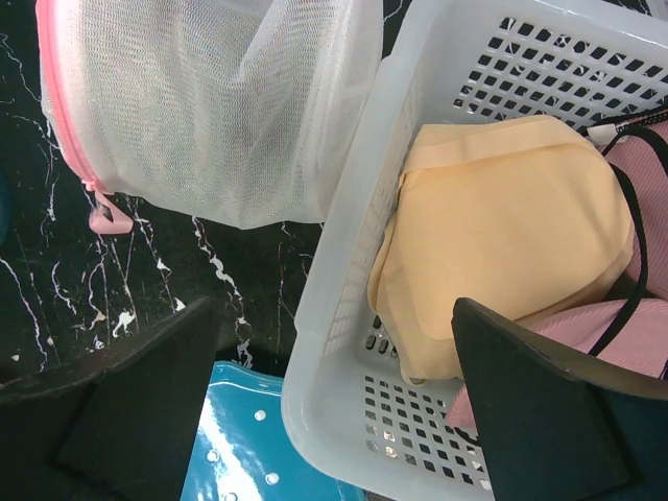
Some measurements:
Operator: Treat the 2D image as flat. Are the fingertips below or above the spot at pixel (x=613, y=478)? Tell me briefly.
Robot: The fingertips appear above the spot at pixel (x=613, y=478) in the 2D image.
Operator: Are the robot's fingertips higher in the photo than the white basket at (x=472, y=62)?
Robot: No.
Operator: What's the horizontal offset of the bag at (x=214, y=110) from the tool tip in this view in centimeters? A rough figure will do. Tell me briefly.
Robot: Maybe 5 cm to the left.
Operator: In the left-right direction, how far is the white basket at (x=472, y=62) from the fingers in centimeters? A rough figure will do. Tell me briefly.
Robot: 8 cm to the right or so.
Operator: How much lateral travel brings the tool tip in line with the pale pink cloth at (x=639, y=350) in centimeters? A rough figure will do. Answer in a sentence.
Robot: I'd say 16 cm to the right.
